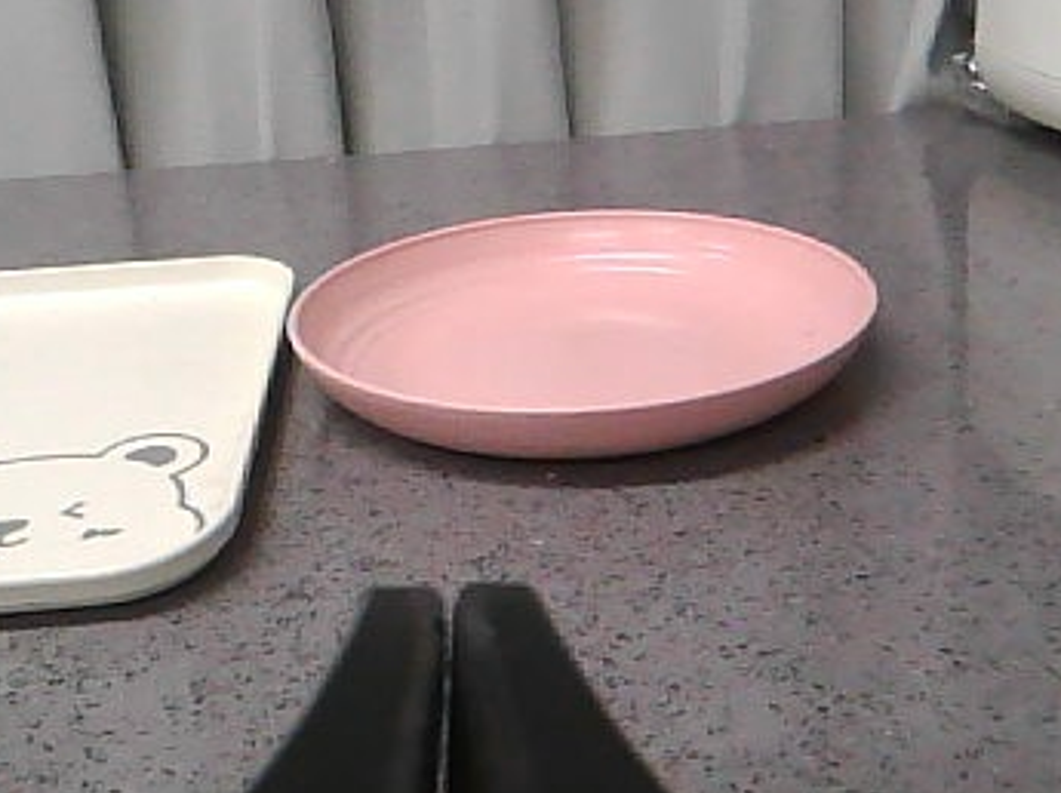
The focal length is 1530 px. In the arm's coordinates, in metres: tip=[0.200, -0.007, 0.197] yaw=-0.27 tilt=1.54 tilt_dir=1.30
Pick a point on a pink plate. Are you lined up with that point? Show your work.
Pink plate: at (545, 333)
Spot straight below the gripper: below the image
Error right in the image ≈ 0.029 m
Error up in the image ≈ 0.405 m
Image right, in the arm's axes = (cos(yaw), sin(yaw)) = (cos(-0.27), sin(-0.27)) = (0.964, -0.267)
Image up, in the arm's axes = (-sin(yaw), cos(yaw)) = (0.267, 0.964)
Move = error right × image right + error up × image up = 0.029 × (0.964, -0.267) + 0.405 × (0.267, 0.964) = (0.136, 0.383) m
Target = tip + move = (0.200, -0.007) + (0.136, 0.383) = (0.336, 0.376) m
Length of the move = √(0.136² + 0.383²) = 0.406 m
Lined up (within 0.02 m)? 0.406 ≥ 0.02, so no
